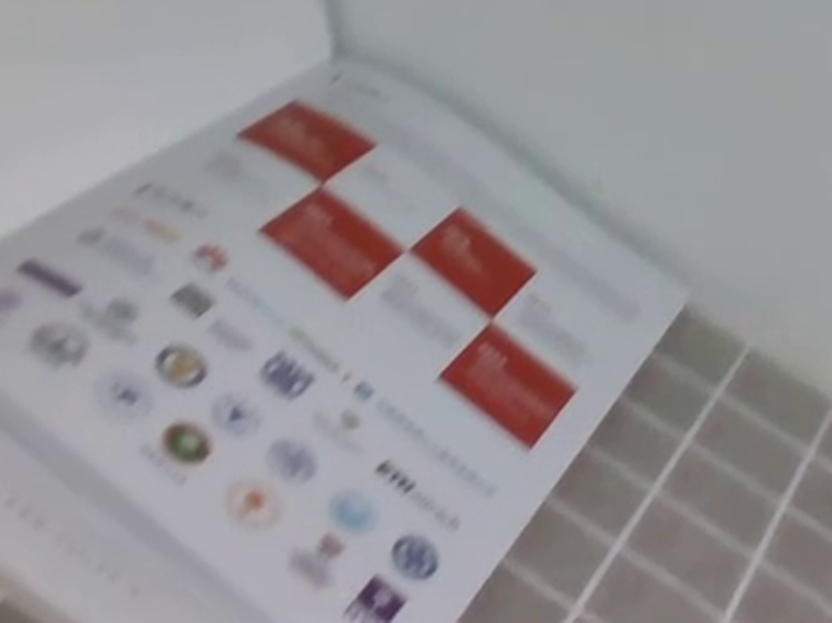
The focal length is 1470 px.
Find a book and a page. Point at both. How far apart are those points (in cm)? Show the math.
Book: pixel (227, 344), depth ≈ 52.3 cm
Page: pixel (324, 339), depth ≈ 54.8 cm
Offset across the image ≈ 3.0 cm
Depth offset = 54.8 - 52.3 = 2.5 cm
Distance = sqrt(offset across the image^2 + depth offset^2) = sqrt(3.0^2 + 2.5^2) = 3.9 cm
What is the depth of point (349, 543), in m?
0.486
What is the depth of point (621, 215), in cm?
69.8
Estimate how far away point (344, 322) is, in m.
0.560
